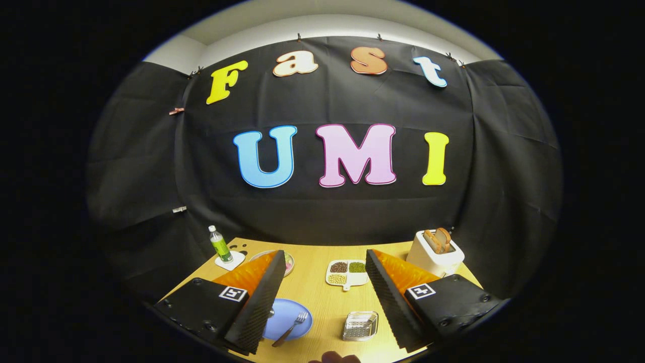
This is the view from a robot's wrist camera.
<question>What is the distance between the camera and the worktop at (322, 287), in centimeters?</question>
<answer>~47.1cm</answer>
<question>Estimate the distance from the camera to the point at (282, 220). Measure in centimeters.</question>
<answer>~78.4cm</answer>
<question>The point at (315, 303) — depth, in centimeters?</question>
<answer>~39.1cm</answer>
<question>What's the camera depth reading for the point at (401, 73), in centimeters?</question>
<answer>~58.0cm</answer>
<question>Distance, the worktop at (322, 287) to the point at (316, 133), in centimeters?</question>
<answer>~69.4cm</answer>
<question>Which one is more distant from the lens: the point at (308, 93) or the point at (191, 235)?</question>
<answer>the point at (191, 235)</answer>
<question>What's the camera's distance to the point at (234, 79), in centimeters?</question>
<answer>~62.3cm</answer>
<question>How far is the point at (316, 133) from me, looking through this camera, in centimeters?</question>
<answer>~68.0cm</answer>
